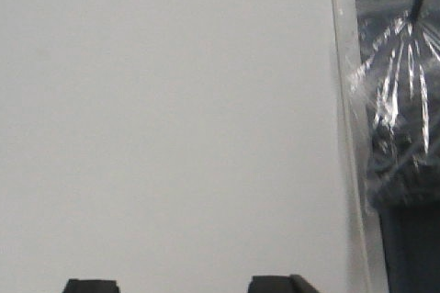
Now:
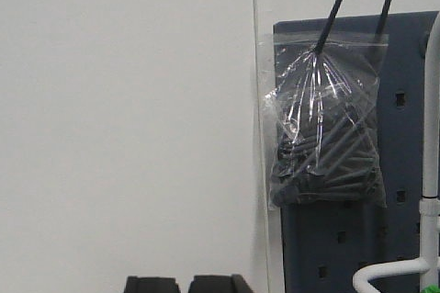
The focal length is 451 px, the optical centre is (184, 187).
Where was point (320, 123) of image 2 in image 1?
[425, 101]
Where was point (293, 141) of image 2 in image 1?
[392, 125]
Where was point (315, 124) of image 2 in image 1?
[419, 103]
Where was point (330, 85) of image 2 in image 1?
[433, 57]
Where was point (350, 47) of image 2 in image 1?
out of view
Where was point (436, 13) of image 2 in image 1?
out of view
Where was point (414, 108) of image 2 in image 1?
out of view
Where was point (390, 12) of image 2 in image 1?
out of view
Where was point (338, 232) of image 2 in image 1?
out of view
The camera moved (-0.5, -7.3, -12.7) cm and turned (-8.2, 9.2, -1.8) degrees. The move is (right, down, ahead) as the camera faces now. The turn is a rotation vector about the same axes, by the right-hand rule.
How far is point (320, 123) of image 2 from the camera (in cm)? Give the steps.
Same point in image 1: (425, 101)
Lens distortion: small
Without the rotation = (425, 101) rotated by (8.2, -9.2, 1.8) degrees = (349, 47)
Parallax in y = 47 − 123 = -76 px
Pixels from centre = 47 − 187 = -140 px
Depth = (focal length × move down − pixels from centre × move ahead) / parallax = (451 × (-7.3) − (-140) × (-12.7)) / (-76) = (-3292.3 − 1778) / (-76) = -5070.3 / (-76) = 66.7 cm
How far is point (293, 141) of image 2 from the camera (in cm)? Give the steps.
Same point in image 1: (392, 125)
Lens distortion: small
Without the rotation = (392, 125) rotated by (8.2, -9.2, 1.8) degrees = (317, 68)
Parallax in y = 68 − 141 = -73 px
Pixels from centre = 68 − 187 = -119 px
Depth = (focal length × move down − pixels from centre × move ahead) / parallax = (451 × (-7.3) − (-119) × (-12.7)) / (-73) = (-3292.3 − 1511.3) / (-73) = -4803.6 / (-73) = 65.8 cm
